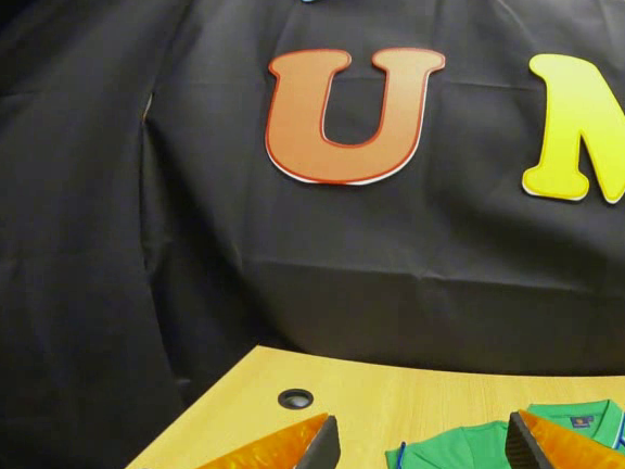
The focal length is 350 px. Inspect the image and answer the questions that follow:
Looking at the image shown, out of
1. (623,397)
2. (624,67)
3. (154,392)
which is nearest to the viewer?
(623,397)

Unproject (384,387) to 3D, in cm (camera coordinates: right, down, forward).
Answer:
(9.4, 25.1, 45.2)

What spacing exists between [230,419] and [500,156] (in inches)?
22.03

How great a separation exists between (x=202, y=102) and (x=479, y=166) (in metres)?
0.502

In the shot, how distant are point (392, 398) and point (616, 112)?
0.623m

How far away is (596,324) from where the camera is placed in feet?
1.302

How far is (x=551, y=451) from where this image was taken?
0.075 metres

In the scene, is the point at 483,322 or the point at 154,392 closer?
the point at 483,322

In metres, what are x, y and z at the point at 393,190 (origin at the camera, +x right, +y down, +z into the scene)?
(0.119, -0.077, 0.512)

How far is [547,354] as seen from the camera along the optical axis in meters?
0.432

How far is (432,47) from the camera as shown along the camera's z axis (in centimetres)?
49.4

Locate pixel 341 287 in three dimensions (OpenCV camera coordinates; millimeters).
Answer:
(44, 94, 543)

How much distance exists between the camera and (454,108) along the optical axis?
1.572 feet

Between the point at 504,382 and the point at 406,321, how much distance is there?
0.192 m

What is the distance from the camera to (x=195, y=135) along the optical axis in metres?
0.587

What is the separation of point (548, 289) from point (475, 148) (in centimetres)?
27.3

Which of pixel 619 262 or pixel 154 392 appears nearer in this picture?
pixel 619 262

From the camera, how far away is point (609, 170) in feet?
1.248

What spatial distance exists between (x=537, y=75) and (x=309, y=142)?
39.0 cm

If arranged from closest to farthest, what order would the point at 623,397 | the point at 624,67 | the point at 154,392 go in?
the point at 623,397, the point at 624,67, the point at 154,392

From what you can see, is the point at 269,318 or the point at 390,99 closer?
the point at 390,99

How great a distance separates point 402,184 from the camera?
0.508 m

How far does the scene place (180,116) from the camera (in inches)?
23.14
